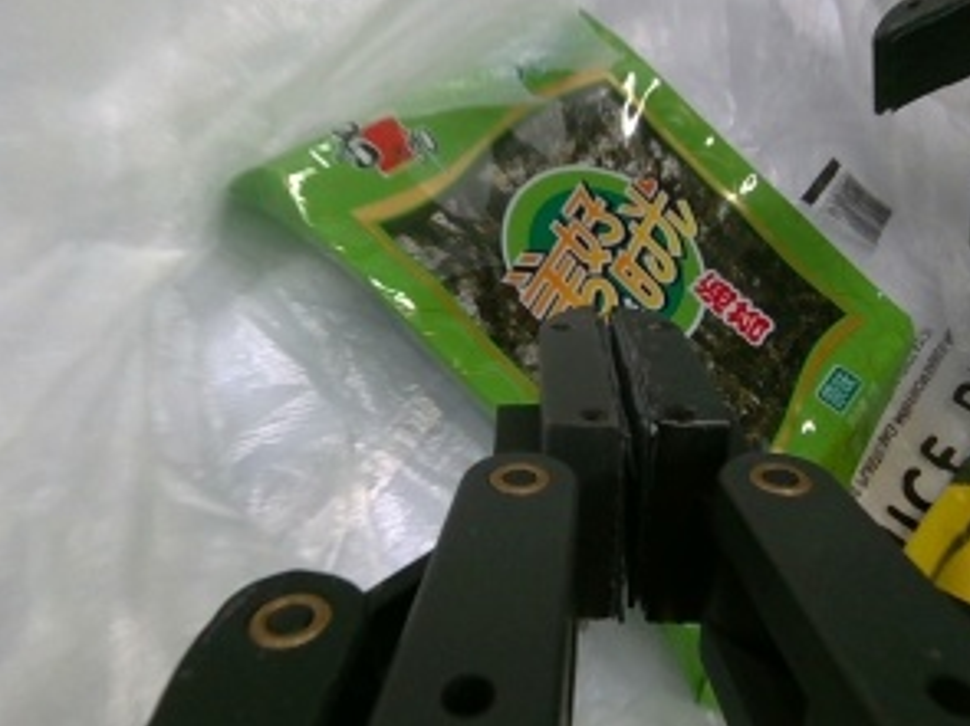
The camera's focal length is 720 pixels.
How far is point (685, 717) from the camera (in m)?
0.142
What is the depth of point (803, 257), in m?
0.181
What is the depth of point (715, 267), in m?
0.172
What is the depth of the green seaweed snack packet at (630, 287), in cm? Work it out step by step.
True span: about 13.4 cm
Edge pixels: (409, 101), (849, 471)
Span in pixels = sqrt((849 - 409)^2 + (471 - 101)^2) = 575 px
Distance from the camera = focal length * true span / span in pixels = 720 * 13.4 / 575 = 16.8 cm
